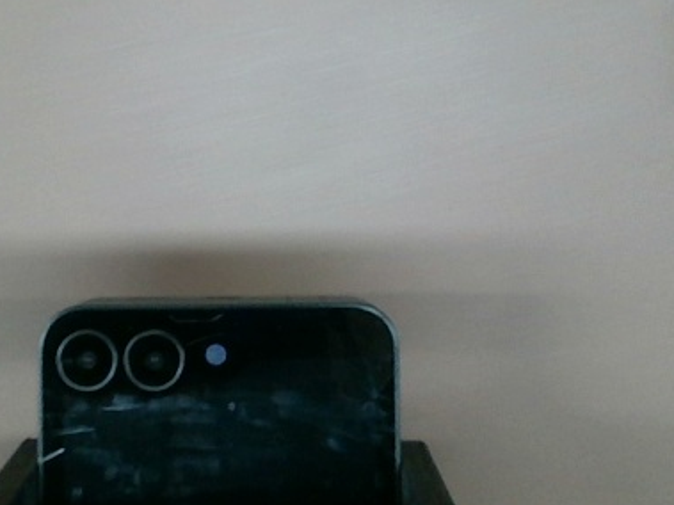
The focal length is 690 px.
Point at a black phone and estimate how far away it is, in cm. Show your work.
Pixel: (219, 436)
Opposite edges: (40, 461), (399, 461)
Span in pixels = 399 - 40 = 359 px
Actual span ~ 7.3 cm
Distance from the camera = focal length * actual span / span in pixels = 690 * 7.3 / 359 = 14.0 cm
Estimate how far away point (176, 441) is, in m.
0.142
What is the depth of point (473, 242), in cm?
19.0
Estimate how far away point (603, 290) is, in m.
0.191
